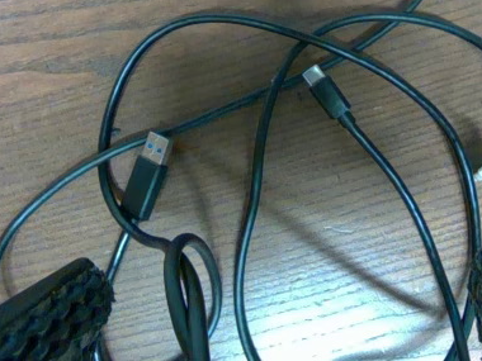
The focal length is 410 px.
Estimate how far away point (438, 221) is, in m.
0.19
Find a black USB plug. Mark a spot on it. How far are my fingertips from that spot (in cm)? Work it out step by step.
Where the fingertips would meet: pixel (281, 279), depth: about 9.5 cm
Black USB plug: pixel (147, 176), depth: about 18.2 cm
Forward = object depth - fingertip depth = 18.2 - 9.5 = 8.7 cm
Right of the fingertips: about -6.0 cm
Down from the fingertips: about -1.5 cm
Total distance = sqrt(forward^2 + right^2 + down^2) = sqrt(8.7^2 + (-6.0)^2 + (-1.5)^2) = 10.7 cm
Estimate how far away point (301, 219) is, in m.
0.19
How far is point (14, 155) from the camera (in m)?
0.20
